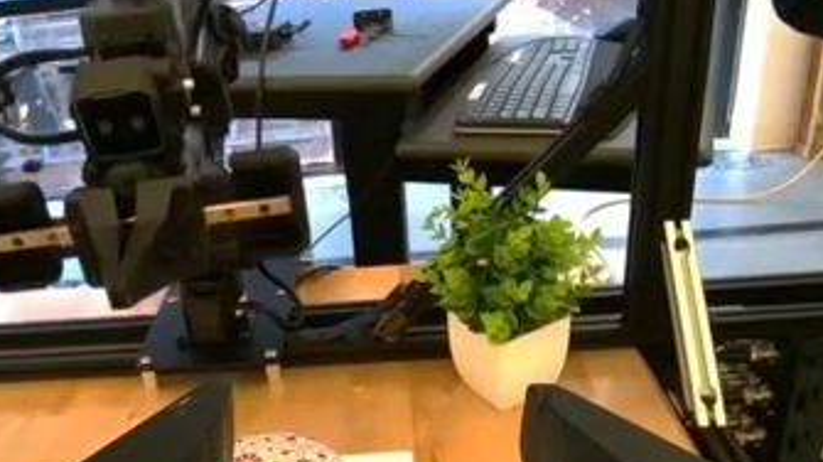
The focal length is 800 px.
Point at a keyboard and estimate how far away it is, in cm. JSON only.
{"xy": [526, 94], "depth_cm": 103.0}
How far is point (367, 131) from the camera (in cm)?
99.2
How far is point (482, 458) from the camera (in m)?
0.562
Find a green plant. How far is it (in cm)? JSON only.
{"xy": [509, 274], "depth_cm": 55.2}
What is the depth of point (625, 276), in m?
0.646
